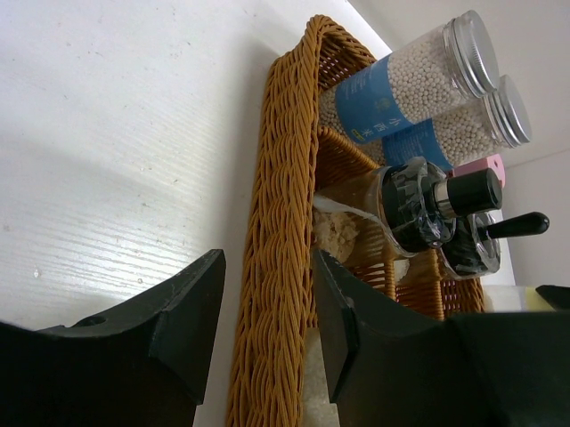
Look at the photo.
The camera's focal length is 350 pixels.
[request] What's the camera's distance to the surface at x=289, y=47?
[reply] 35.4 centimetres, roughly.
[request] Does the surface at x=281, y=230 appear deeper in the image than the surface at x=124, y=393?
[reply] Yes
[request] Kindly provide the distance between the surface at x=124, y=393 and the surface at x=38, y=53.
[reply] Looks like 20.5 centimetres.
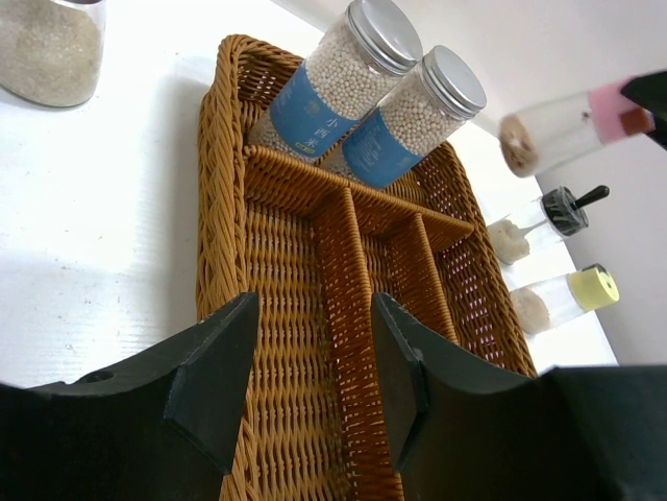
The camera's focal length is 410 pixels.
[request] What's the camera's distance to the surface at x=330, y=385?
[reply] 29.1 centimetres, roughly.
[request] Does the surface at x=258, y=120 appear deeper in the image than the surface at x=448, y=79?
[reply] Yes
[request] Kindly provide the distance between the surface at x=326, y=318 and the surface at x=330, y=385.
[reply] Looks like 5.0 centimetres.
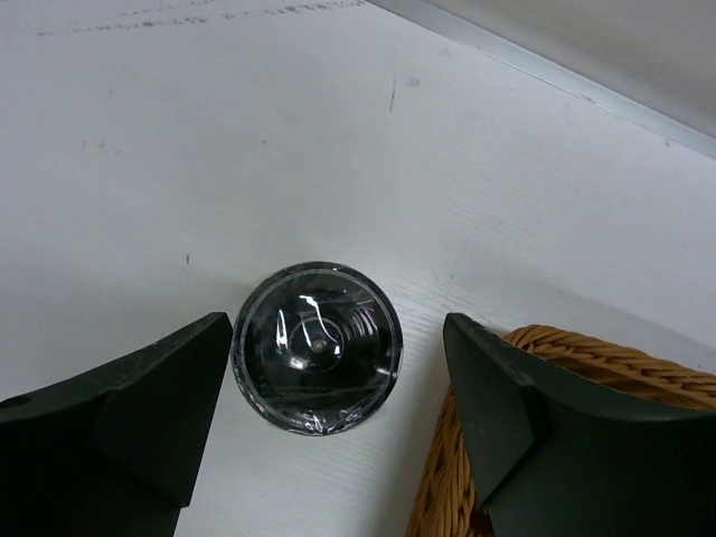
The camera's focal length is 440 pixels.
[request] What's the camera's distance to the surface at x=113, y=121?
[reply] 28.2 centimetres, roughly.
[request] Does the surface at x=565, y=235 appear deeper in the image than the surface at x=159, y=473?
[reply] Yes
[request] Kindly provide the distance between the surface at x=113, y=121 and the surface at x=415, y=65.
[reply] Looks like 21.3 centimetres.
